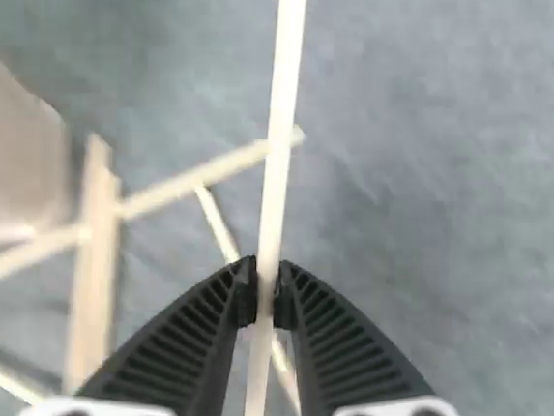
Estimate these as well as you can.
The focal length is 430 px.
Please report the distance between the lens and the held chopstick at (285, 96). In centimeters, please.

10.5 cm.

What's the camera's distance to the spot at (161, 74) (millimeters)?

249 mm.

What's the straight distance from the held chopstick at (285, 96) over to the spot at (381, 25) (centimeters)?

18.7 cm.

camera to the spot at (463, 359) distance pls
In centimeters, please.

21.7 cm.

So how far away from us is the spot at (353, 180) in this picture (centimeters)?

23.8 cm.

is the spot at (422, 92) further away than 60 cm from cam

No.

